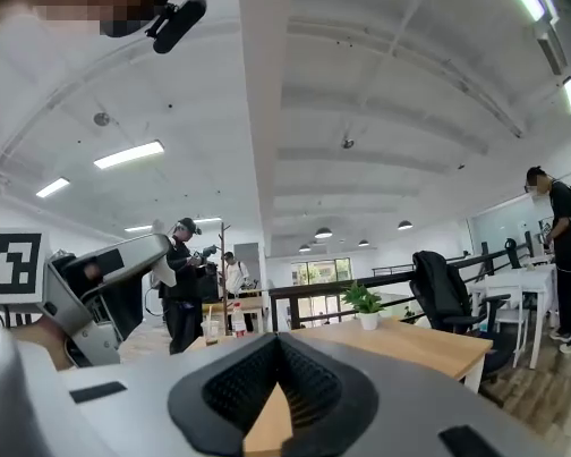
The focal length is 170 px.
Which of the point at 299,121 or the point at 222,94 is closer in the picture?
the point at 222,94

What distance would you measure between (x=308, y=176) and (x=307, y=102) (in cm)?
214.2

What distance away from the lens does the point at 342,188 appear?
508.2cm

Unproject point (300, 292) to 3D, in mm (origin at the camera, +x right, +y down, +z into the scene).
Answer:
(110, 439, 1134)

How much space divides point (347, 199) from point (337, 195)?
1.610 feet

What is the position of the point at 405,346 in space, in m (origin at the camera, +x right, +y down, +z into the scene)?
(0.503, 0.466, 0.528)

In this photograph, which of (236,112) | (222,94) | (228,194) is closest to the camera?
(222,94)

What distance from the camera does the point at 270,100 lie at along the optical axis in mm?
967

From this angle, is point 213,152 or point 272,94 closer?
point 272,94

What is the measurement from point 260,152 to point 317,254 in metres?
6.195

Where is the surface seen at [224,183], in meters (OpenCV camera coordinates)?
(-1.621, -1.252, 4.453)

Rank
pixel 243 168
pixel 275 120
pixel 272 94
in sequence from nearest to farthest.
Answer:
pixel 272 94 → pixel 275 120 → pixel 243 168

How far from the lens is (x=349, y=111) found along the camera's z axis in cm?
261.1

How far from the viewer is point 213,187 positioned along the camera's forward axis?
4.568 m

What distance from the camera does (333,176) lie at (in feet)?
14.864

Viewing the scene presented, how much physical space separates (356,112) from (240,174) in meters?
2.852

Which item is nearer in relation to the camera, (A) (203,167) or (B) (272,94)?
(B) (272,94)

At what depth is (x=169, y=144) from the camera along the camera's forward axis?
280.7 cm

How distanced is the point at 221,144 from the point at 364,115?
2678mm

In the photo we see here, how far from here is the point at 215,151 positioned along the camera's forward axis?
3286mm

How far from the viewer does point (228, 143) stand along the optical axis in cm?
313.7

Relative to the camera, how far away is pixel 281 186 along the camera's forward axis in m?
4.827

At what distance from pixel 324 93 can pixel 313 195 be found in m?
3.115
